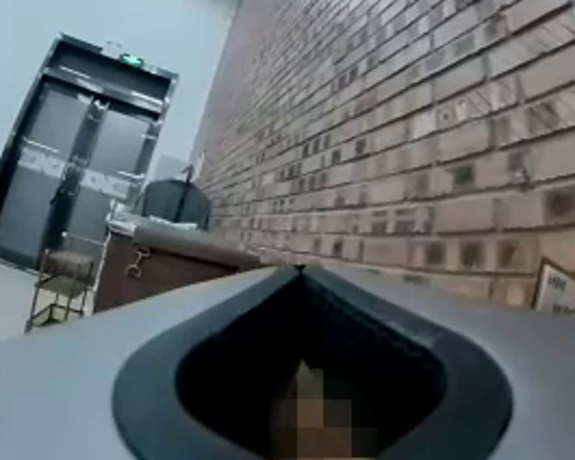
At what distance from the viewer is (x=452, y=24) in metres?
0.51

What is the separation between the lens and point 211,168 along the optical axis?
2.55 meters

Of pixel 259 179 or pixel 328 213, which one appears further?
pixel 259 179

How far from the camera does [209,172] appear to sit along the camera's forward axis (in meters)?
2.60

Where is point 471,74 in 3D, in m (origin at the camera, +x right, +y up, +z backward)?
(0.321, 0.245, -0.469)

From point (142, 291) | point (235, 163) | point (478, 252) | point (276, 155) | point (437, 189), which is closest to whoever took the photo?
point (478, 252)

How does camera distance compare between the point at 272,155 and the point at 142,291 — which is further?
the point at 272,155

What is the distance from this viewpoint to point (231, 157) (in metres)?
2.04

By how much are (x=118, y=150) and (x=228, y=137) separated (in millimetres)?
2647

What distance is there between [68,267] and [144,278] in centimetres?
207.2

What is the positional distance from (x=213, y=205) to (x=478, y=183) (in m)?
1.88

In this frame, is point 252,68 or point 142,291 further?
point 252,68

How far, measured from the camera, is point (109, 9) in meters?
3.66

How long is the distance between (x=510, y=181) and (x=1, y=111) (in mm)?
5086

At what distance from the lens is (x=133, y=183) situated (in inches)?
164.37

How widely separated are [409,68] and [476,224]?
380 millimetres

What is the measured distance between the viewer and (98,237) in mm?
4033

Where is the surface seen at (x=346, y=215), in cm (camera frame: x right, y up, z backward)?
(13.6, 3.0, -77.3)

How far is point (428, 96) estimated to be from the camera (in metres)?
0.56

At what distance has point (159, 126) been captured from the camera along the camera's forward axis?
4.22 meters

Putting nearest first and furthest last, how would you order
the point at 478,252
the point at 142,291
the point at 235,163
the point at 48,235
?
the point at 478,252
the point at 142,291
the point at 235,163
the point at 48,235

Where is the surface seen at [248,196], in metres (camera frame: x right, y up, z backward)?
(-0.178, 0.149, -1.501)

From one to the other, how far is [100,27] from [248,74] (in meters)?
3.28
